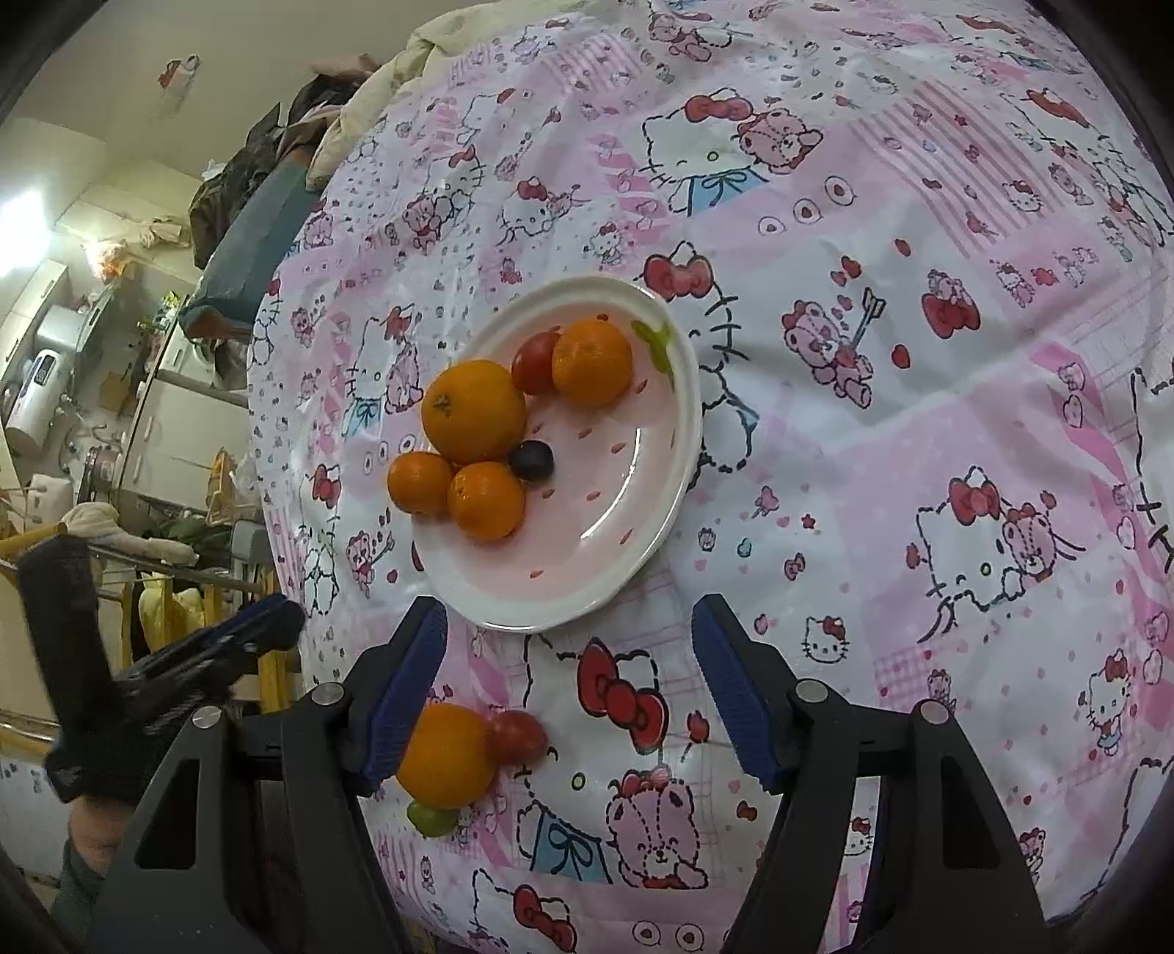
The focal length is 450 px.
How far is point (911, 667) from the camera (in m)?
0.116
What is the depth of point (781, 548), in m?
0.159
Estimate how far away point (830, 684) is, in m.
0.131
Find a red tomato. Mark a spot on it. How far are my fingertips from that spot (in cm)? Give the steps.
Where the fingertips would meet: pixel (573, 613), depth ≈ 12.9 cm
Red tomato: pixel (532, 362), depth ≈ 24.7 cm
Ahead = object depth − fingertip depth = 24.7 − 12.9 = 11.8 cm
Right of the fingertips ≈ -2.2 cm
Down from the fingertips ≈ -10.7 cm
Distance = √(ahead² + right² + down²) = √(11.8² + (-2.2)² + (-10.7)²) = 16.1 cm
